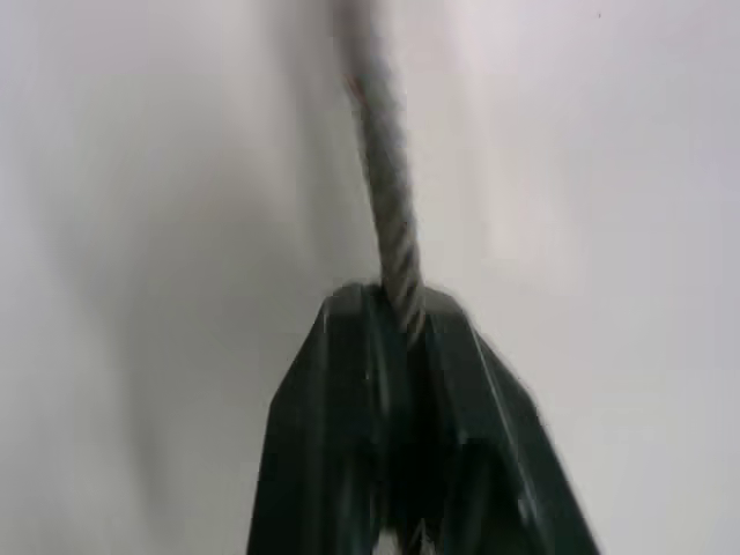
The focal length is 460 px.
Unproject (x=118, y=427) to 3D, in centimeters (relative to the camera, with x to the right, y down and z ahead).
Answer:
(-6.7, 4.2, 12.3)

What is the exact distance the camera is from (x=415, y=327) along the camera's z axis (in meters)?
0.070

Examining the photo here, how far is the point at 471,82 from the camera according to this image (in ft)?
0.335

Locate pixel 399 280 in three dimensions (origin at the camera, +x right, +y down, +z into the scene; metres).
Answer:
(0.006, 0.001, 0.074)

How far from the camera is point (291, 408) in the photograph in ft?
0.202

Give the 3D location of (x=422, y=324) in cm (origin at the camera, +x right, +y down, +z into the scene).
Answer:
(0.9, 0.8, 7.0)

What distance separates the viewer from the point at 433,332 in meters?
0.067

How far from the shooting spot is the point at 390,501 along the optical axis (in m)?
0.063

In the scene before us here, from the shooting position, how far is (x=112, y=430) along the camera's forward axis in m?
0.124

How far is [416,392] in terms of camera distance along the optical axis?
65 millimetres

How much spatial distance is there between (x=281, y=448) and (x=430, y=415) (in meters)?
0.020

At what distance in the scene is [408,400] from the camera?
6.4 cm

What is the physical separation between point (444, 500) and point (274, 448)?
23 mm

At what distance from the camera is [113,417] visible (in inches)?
4.87
